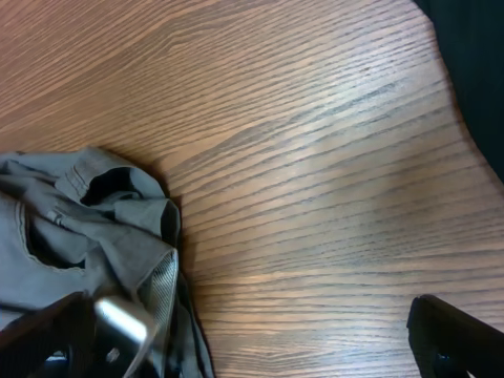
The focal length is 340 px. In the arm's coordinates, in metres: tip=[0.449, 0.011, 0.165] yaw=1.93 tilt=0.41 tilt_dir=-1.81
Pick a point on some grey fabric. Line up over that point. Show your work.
Grey fabric: at (76, 213)
Where the gripper would land: (330, 190)
Offset right in the picture ≈ -0.217 m
Offset up in the picture ≈ -0.032 m
Picture right, in the arm's axes = (cos(yaw), sin(yaw)) = (cos(1.93), sin(1.93)) = (-0.352, 0.936)
Picture up, in the arm's axes = (-sin(yaw), cos(yaw)) = (-0.936, -0.352)
Move = offset right * picture right + offset up * picture up = -0.217 * (-0.352, 0.936) + (-0.032) * (-0.936, -0.352) = (0.106, -0.192) m
New position = tip + move = (0.449, 0.011) + (0.106, -0.192) = (0.555, -0.181) m
Length of the move = sqrt(0.106^2 + (-0.192)^2) = 0.219 m
Already lined up (within 0.02 m)? 0.219 >= 0.02, so no
